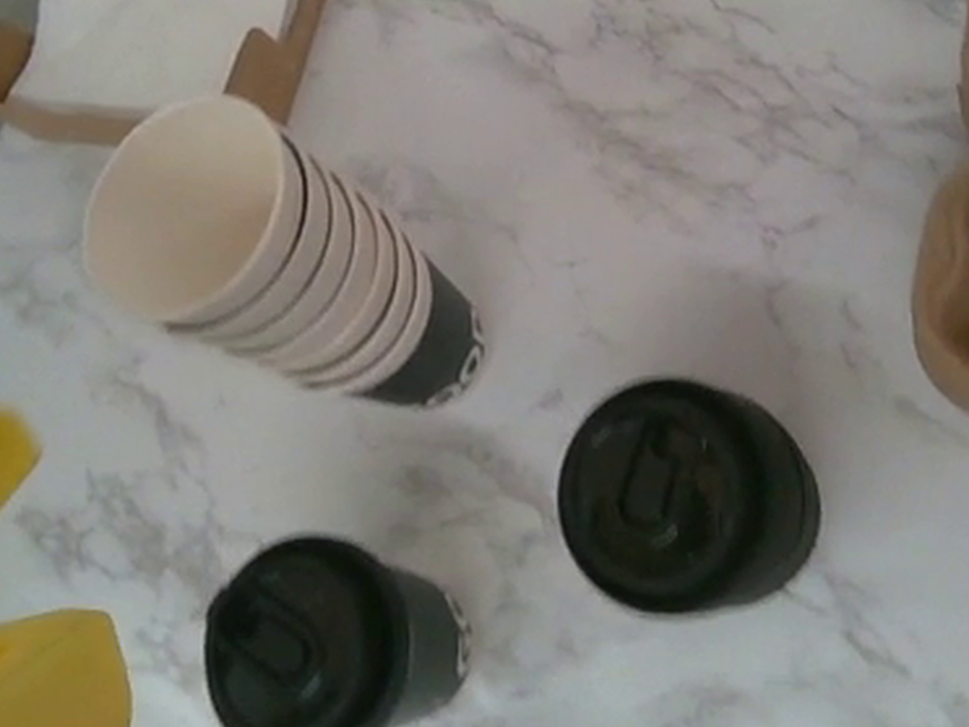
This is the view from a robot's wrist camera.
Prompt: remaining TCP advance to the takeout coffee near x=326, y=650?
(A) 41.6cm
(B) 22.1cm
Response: B

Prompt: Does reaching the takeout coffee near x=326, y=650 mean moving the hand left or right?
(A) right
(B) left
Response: B

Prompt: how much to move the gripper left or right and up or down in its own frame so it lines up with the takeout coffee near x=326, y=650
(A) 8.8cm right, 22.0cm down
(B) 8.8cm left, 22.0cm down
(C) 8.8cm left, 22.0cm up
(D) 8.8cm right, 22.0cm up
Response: B

